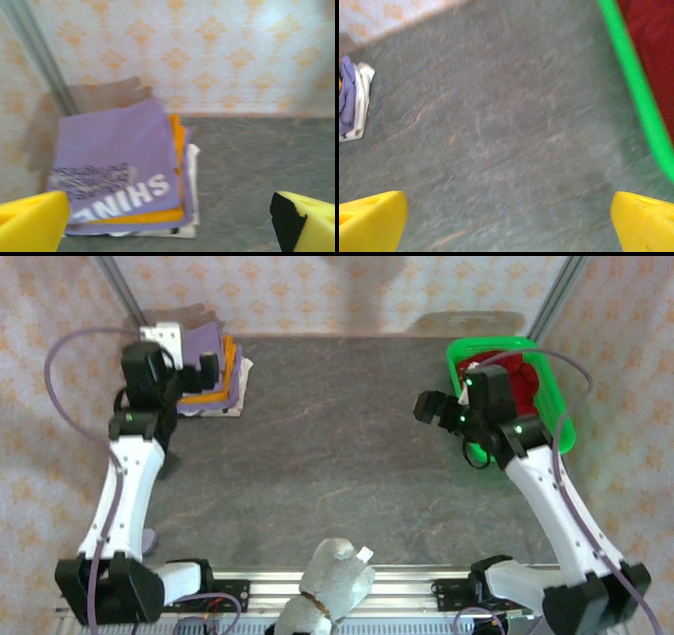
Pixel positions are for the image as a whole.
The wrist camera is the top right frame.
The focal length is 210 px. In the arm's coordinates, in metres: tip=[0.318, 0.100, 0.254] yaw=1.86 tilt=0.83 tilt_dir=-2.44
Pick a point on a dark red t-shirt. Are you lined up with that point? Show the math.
Dark red t-shirt: pixel (648, 31)
Spot straight below the gripper: (573, 189)
Offset right in the picture ≈ 0.116 m
Offset up in the picture ≈ 0.194 m
Picture right, in the arm's axes = (cos(yaw), sin(yaw)) = (cos(1.86), sin(1.86)) = (-0.285, 0.958)
Picture up, in the arm's axes = (-sin(yaw), cos(yaw)) = (-0.958, -0.285)
Move = offset right * picture right + offset up * picture up = 0.116 * (-0.285, 0.958) + 0.194 * (-0.958, -0.285) = (-0.219, 0.056) m
Goal = tip + move = (0.318, 0.100) + (-0.219, 0.056) = (0.099, 0.156) m
Distance to move = sqrt((-0.219)^2 + 0.056^2) = 0.226 m
Lined up (within 0.02 m)? 0.226 >= 0.02, so no
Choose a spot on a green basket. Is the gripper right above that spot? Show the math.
Green basket: pixel (632, 78)
Spot straight below the gripper: (573, 189)
Offset right in the picture ≈ 0.084 m
Offset up in the picture ≈ 0.119 m
Picture right, in the arm's axes = (cos(yaw), sin(yaw)) = (cos(1.86), sin(1.86)) = (-0.285, 0.958)
Picture up, in the arm's axes = (-sin(yaw), cos(yaw)) = (-0.958, -0.285)
Move = offset right * picture right + offset up * picture up = 0.084 * (-0.285, 0.958) + 0.119 * (-0.958, -0.285) = (-0.138, 0.047) m
Goal = tip + move = (0.318, 0.100) + (-0.138, 0.047) = (0.180, 0.147) m
Distance to move = sqrt((-0.138)^2 + 0.047^2) = 0.146 m
Lined up (within 0.02 m)? 0.146 >= 0.02, so no
